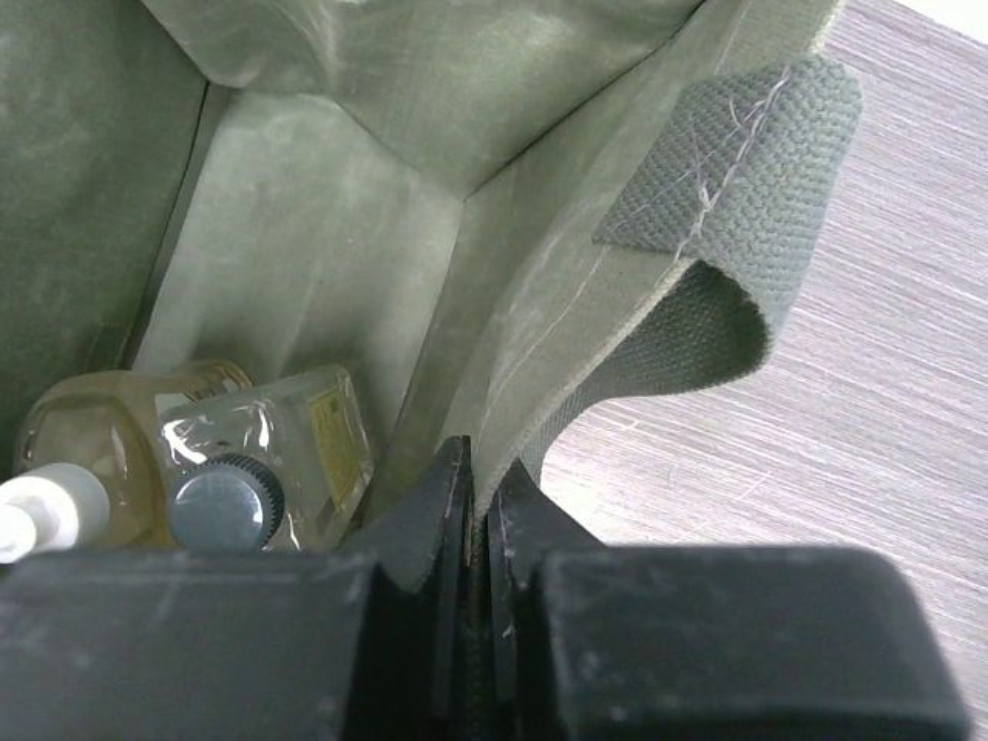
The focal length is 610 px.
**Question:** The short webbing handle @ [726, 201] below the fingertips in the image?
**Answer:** No.

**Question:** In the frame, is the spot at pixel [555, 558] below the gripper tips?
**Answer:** Yes.

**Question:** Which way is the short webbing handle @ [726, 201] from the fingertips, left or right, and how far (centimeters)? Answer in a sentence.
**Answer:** Taken left-right from the claw, the short webbing handle @ [726, 201] is located 4.0 cm to the right.

